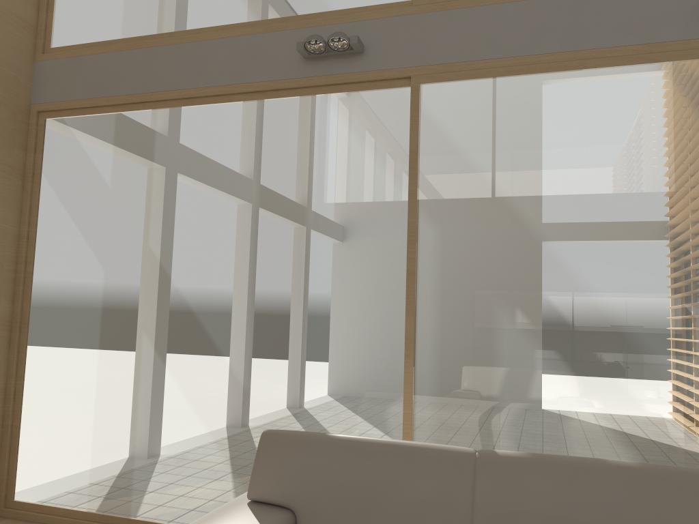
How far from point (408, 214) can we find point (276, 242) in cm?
79

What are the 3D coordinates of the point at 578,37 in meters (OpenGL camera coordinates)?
(1.16, 1.13, -3.06)

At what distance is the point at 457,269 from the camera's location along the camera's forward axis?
10.3 ft

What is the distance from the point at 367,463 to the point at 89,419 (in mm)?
2214

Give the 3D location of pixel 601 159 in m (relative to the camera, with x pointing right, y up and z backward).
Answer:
(1.23, 0.50, -2.97)

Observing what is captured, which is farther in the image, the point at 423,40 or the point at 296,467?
the point at 423,40

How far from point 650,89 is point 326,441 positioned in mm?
2249

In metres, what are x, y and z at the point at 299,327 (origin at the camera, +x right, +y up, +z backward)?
(-0.28, -0.37, -3.38)

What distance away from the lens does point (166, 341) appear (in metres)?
3.63

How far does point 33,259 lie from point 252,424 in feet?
6.21

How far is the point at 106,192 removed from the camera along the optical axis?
388 centimetres

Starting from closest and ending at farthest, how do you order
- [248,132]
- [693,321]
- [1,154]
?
1. [693,321]
2. [248,132]
3. [1,154]

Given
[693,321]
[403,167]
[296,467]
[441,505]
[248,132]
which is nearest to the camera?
[441,505]

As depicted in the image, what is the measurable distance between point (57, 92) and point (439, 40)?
2.56m

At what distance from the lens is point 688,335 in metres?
2.77

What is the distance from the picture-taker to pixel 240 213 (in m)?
3.57

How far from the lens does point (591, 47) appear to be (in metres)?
3.03

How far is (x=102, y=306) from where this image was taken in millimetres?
3796

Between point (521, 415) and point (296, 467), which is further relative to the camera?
point (521, 415)

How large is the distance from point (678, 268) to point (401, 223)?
1.35 metres

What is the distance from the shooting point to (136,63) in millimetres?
3879

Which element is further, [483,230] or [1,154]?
[1,154]

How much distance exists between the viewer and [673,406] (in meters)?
2.76
